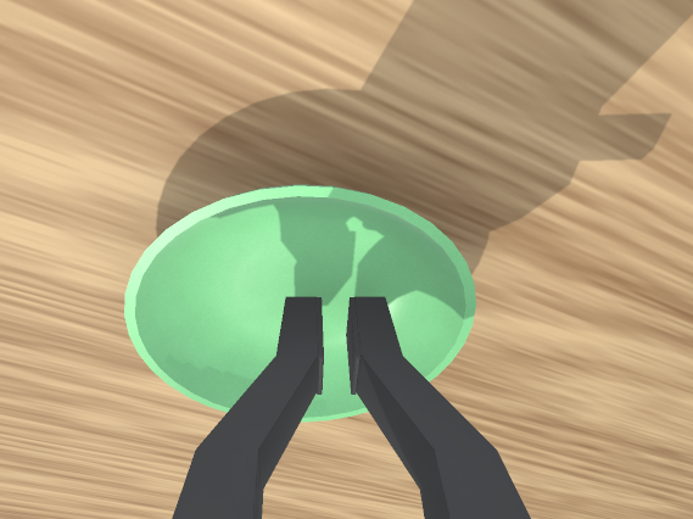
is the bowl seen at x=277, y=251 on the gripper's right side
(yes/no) No
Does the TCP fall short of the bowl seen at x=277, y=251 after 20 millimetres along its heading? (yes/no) No
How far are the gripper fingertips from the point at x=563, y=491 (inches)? 8.3 inches
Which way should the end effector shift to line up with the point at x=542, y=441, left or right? Right
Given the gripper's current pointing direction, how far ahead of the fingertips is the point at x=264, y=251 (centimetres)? 0.8 centimetres
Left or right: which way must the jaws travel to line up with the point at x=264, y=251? Left
